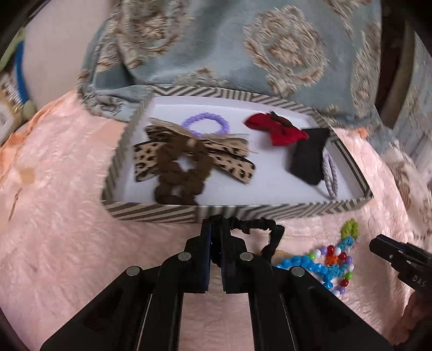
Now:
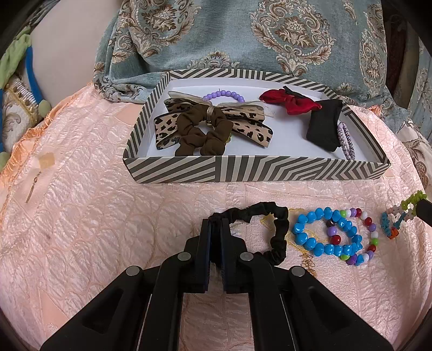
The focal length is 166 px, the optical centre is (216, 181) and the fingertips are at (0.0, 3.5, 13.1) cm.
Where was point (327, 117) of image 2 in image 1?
[312, 148]
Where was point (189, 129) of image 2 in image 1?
[169, 164]
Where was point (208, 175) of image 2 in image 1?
[187, 219]
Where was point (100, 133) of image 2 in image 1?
[79, 156]
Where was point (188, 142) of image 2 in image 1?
[168, 181]
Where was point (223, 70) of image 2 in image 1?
[209, 89]
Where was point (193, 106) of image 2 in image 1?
[174, 138]
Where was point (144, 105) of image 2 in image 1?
[125, 129]
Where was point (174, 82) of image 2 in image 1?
[157, 99]
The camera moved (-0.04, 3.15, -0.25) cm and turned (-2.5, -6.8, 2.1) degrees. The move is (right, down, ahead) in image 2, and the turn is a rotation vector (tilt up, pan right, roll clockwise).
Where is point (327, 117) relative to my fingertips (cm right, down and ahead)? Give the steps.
In image 1: (312, 148)
Lens distortion: too large to triangulate
Depth: about 18.5 cm
Right of the camera: about 15.8 cm
Down from the camera: about -9.0 cm
Offset = (right, down, depth) - fingertips = (15.8, -9.0, 18.5) - (0.0, 3.5, 13.1) = (15.8, -12.5, 5.4) cm
Between the fingers? no
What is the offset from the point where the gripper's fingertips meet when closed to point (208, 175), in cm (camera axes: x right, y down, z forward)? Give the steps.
In image 1: (187, 219)
Lens distortion: small
With the camera's turn undone = (187, 219) rotated by (2.5, 6.8, -2.1) degrees = (208, 212)
Shift in y = 212 - 175 = 37 px
Pixels from centre = 212 - 181 = 31 px
Depth = (focal length * move down - pixels from centre * move ahead) / shift = (166 * 3.15 - 31 * (-0.25)) / 37 = (522.9 - (-7.75)) / 37 = 530.65 / 37 = 14.3 cm
Right of the camera = (x - centre x) * depth / focal length = (208 - 216) * 14.3 / 166 = -0.7 cm
Down from the camera = (y - centre y) * depth / focal length = (175 - 181) * 14.3 / 166 = -0.5 cm
Offset = (right, down, depth) - fingertips = (-0.7, -0.5, 14.3) - (0.0, 3.5, 13.1) = (-0.7, -4.0, 1.2) cm
Between the fingers? no
